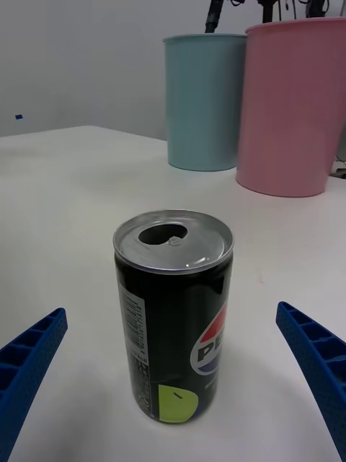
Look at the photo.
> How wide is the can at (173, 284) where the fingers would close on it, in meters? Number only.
0.046
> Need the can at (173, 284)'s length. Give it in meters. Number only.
0.111
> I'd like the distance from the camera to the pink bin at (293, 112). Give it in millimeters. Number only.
373
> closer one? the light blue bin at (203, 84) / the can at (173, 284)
can
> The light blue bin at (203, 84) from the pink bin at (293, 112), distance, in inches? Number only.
6.8
